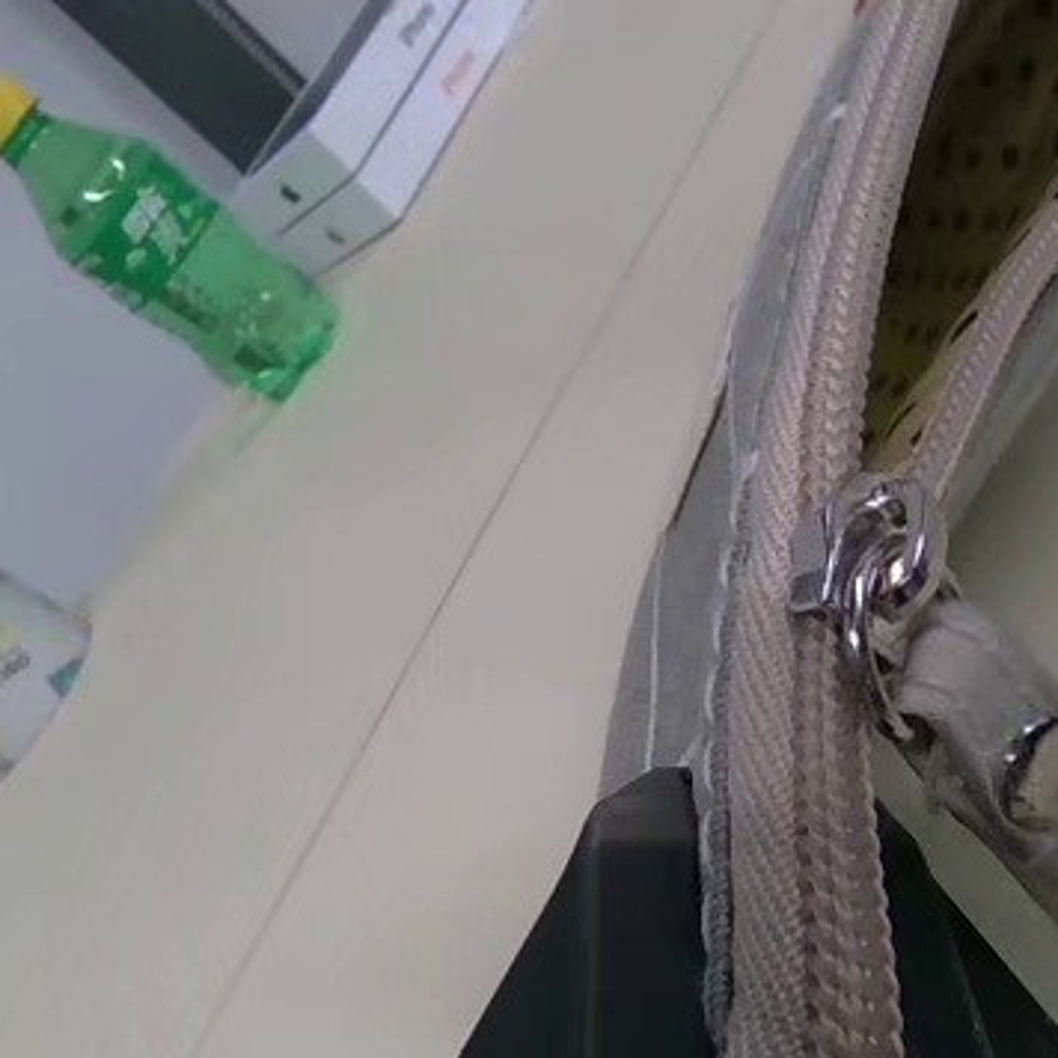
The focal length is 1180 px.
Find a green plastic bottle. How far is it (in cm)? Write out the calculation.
Position in the image: (129, 224)
Endpoints: (104, 286), (184, 179)
Size in the image = sqrt((184 - 104)^2 + (286 - 179)^2) = 134 px
Real size: about 5.5 cm
Depth = focal length * real size / size in the image = 1180 * 5.5 / 134 = 48.4 cm
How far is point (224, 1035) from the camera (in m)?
0.27
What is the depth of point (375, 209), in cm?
54.1
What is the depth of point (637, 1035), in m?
0.06
